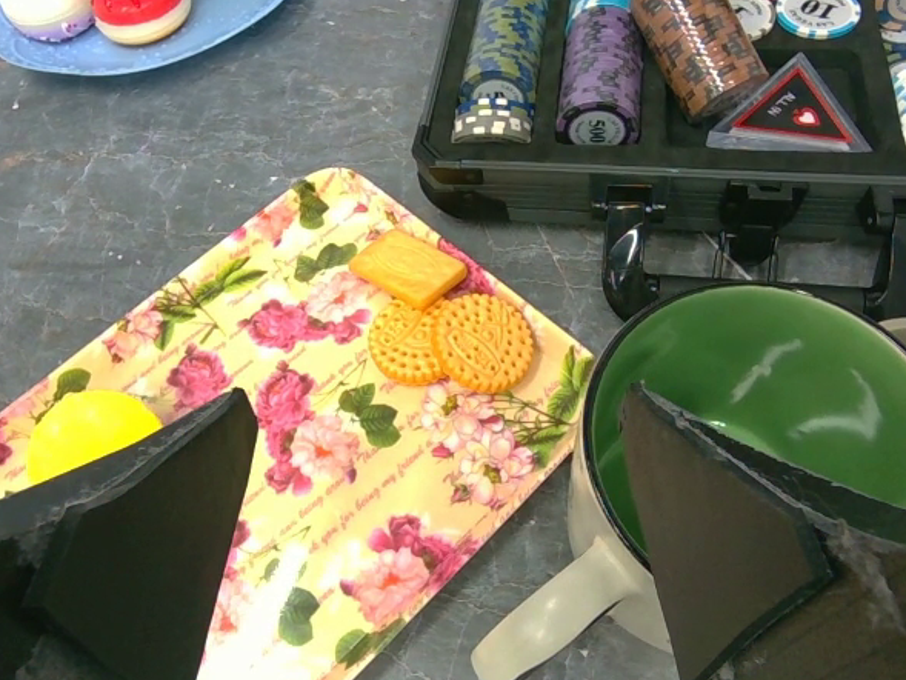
lens-to-tray at <389, 508> distance (metres): 0.29
the green-lined mug ahead of fingertips along the tool axis (metres): 0.05
fingertips to the yellow biscuit at <403, 265> along approach axis (metres): 0.16
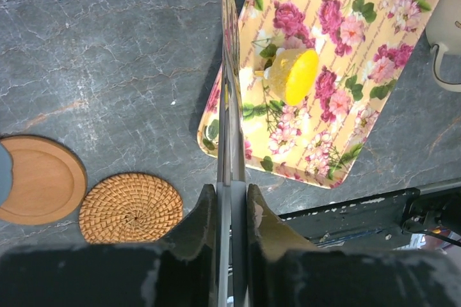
lens-to-tray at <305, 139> distance (metres): 0.34
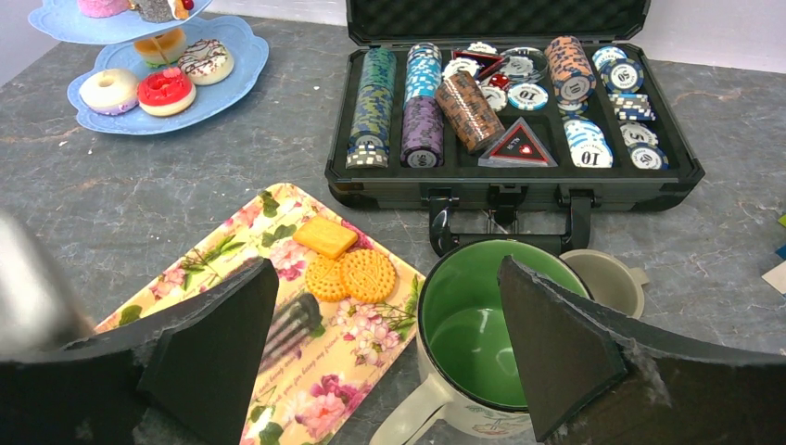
lens-to-tray at <339, 363> distance (metres): 0.32
